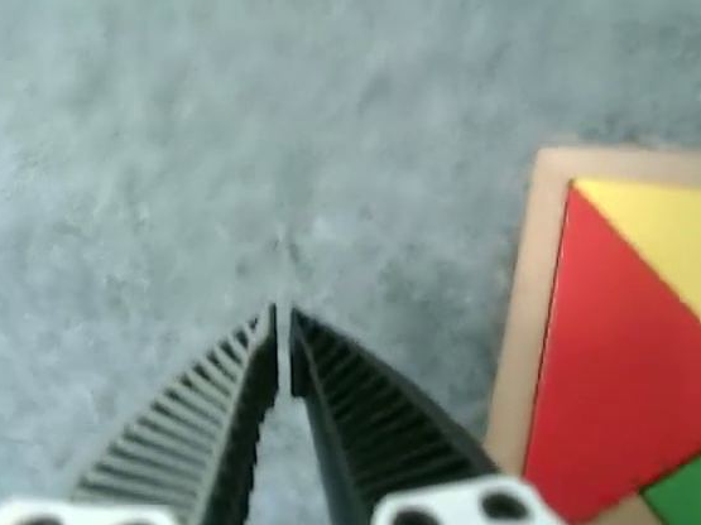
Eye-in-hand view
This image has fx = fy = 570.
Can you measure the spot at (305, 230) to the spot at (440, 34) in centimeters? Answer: 8 cm.
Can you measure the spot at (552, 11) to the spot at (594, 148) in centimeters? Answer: 5 cm.
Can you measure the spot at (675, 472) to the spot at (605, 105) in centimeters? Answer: 10 cm.
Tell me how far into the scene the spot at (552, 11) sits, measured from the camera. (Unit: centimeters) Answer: 18 cm.
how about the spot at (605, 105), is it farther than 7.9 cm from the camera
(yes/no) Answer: Yes.
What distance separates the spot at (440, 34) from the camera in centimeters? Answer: 19 cm.
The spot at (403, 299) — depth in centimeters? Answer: 16 cm.
